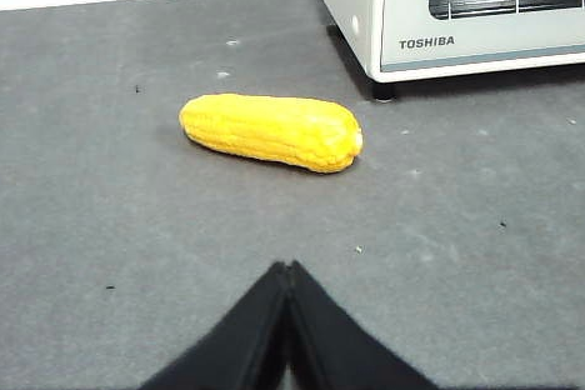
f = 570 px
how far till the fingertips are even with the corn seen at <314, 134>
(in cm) 23.0 cm along the approach axis.
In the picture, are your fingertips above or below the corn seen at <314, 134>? The fingertips appear below the corn seen at <314, 134> in the picture.
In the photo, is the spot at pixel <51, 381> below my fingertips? Yes.
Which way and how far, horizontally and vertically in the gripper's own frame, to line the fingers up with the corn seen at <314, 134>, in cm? The sideways and vertical offset from the gripper's axis to the corn seen at <314, 134> is 1.7 cm right and 3.4 cm down.
